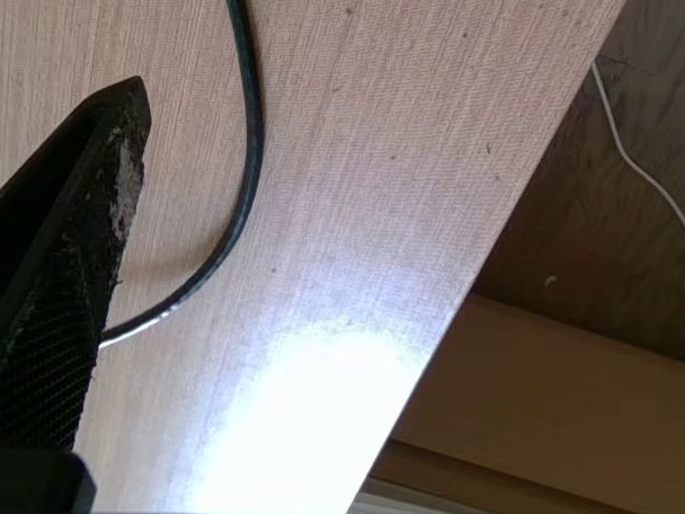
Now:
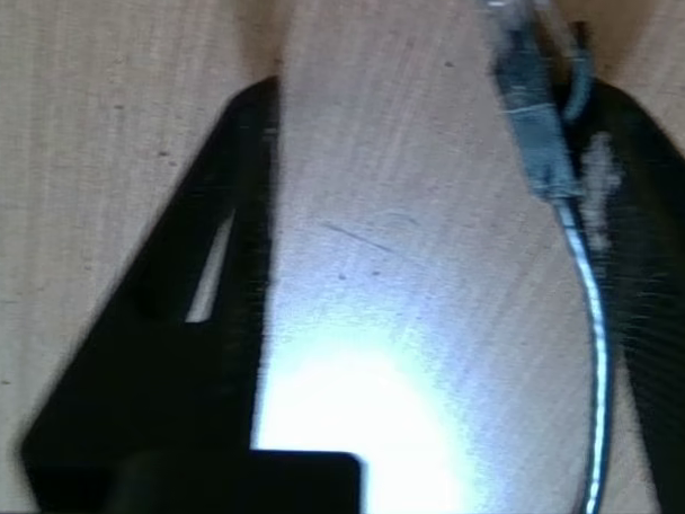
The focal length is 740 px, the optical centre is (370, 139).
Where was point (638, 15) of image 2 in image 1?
out of view
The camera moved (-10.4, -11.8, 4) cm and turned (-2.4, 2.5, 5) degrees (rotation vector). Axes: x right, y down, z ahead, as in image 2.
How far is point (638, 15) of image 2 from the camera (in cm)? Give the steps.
In image 1: out of view, so can't triangulate
Depth by eye ≈ 12.6 cm
